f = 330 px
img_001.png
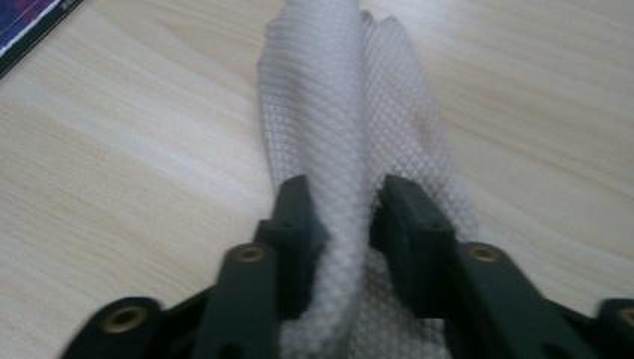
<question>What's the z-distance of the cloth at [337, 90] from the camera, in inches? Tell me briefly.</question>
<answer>I'd say 3.6in.</answer>
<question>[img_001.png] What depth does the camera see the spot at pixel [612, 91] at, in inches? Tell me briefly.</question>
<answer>The camera is 5.4in from the spot at pixel [612, 91].</answer>
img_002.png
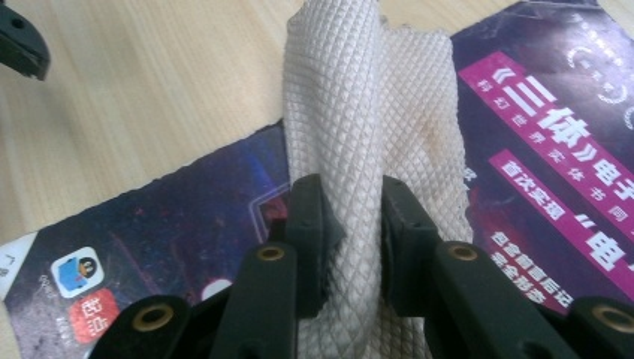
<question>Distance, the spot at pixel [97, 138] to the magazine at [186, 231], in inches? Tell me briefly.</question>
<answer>About 2.3in apart.</answer>
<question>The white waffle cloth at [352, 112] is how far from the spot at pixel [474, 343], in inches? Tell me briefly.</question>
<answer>roughly 2.2in</answer>
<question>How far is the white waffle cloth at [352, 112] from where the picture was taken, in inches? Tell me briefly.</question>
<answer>Somewhere near 3.3in.</answer>
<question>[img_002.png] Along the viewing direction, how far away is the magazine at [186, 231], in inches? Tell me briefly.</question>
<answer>Roughly 4.3in.</answer>
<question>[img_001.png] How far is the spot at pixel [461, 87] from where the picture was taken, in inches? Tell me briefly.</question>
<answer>Maybe 5.4in.</answer>
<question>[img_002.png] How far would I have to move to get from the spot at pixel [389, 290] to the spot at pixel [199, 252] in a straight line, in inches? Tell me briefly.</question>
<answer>Somewhere around 2.5in.</answer>
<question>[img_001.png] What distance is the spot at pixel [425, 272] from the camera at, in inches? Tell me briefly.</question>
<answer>It's 2.7in away.</answer>
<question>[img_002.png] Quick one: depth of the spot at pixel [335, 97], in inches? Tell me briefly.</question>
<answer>The spot at pixel [335, 97] sits about 3.4in away.</answer>
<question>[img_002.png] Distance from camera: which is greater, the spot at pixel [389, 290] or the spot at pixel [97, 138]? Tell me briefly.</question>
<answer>The spot at pixel [97, 138] is more distant.</answer>
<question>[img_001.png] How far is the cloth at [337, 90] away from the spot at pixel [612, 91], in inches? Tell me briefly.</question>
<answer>I get 5.1in.</answer>
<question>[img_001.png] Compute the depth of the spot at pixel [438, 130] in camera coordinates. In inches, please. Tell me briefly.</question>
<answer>About 4.4in.</answer>
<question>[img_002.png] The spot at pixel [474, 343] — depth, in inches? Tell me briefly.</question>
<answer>Roughly 1.9in.</answer>
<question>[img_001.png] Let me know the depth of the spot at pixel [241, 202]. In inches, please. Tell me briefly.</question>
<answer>4.7in from the camera.</answer>
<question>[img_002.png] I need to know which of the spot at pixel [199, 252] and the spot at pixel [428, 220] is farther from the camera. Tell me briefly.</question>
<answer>The more distant is the spot at pixel [199, 252].</answer>
